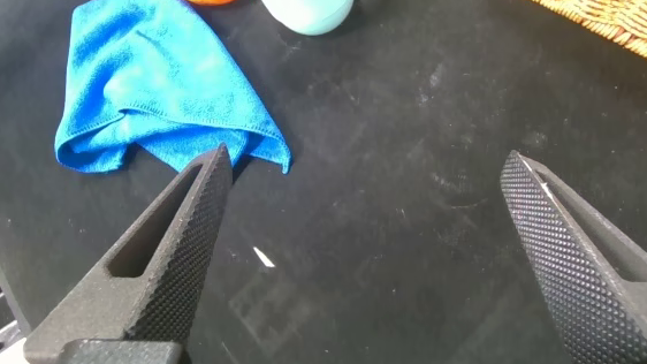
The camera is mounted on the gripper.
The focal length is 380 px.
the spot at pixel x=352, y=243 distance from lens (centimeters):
25.8
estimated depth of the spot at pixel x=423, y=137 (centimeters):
26.0
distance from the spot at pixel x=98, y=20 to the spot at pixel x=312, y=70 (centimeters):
20.5
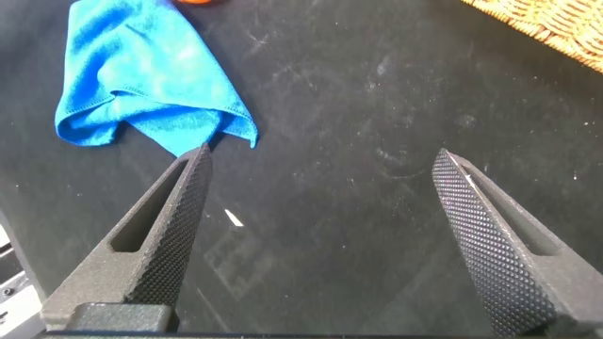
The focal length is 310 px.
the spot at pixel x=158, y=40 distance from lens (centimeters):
29.2
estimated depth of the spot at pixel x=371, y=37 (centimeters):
26.7
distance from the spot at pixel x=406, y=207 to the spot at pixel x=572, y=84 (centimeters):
15.0
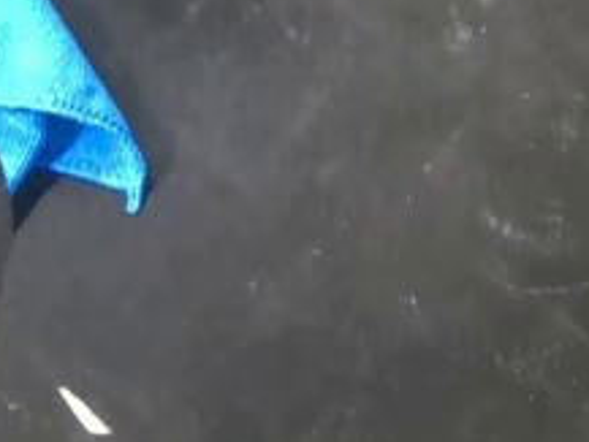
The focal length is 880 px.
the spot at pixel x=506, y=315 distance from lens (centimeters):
24.7
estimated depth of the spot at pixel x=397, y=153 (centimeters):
26.6
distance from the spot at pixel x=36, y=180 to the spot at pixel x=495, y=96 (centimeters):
15.0
